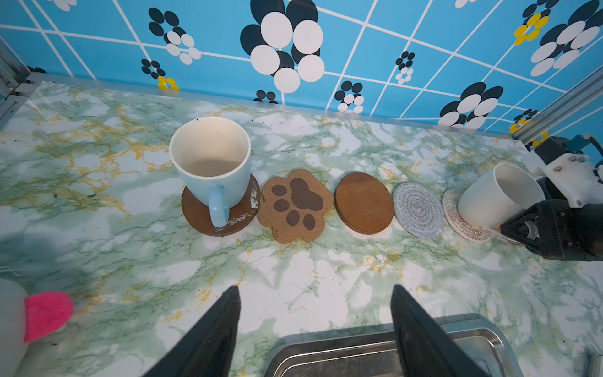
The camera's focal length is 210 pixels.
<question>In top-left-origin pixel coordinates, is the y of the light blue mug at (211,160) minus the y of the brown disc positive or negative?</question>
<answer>Negative</answer>
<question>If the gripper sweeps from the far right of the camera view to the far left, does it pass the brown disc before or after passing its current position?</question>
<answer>After</answer>
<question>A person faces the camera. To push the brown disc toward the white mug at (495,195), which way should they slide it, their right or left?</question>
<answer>Left</answer>
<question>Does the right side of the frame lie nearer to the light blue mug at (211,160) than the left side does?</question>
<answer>No</answer>
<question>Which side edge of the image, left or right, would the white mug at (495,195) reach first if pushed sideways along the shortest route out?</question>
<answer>Right</answer>
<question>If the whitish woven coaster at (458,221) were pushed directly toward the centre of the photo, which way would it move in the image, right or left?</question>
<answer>Left</answer>
